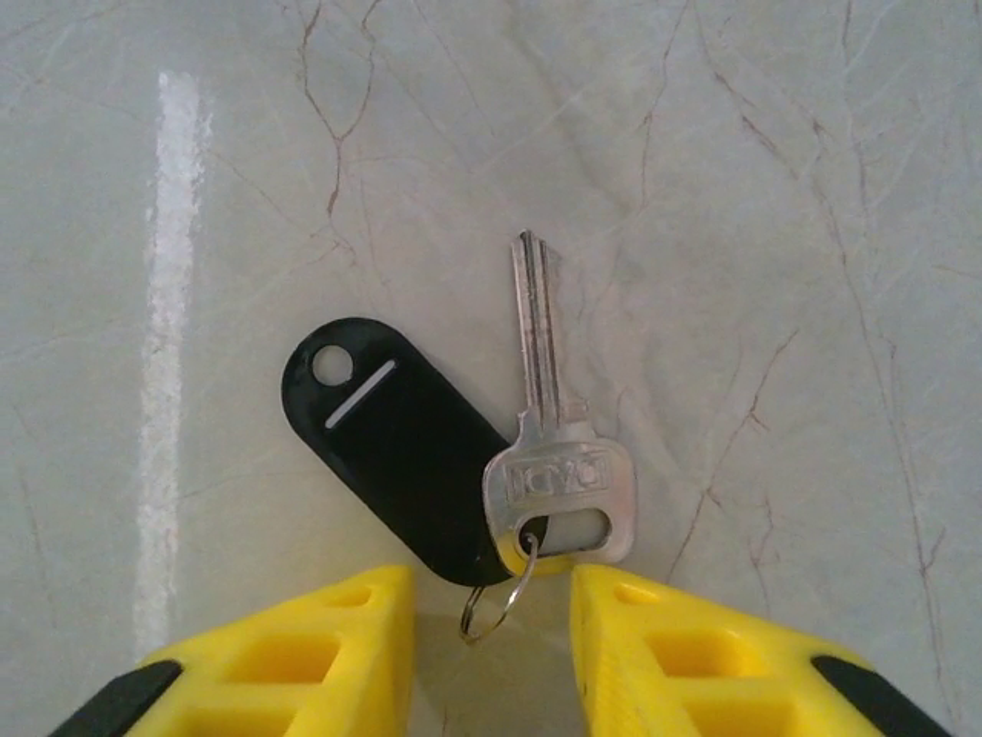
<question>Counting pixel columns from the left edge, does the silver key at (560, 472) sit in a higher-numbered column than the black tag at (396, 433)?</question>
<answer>yes</answer>
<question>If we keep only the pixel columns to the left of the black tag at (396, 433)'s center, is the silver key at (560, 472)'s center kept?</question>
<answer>no</answer>
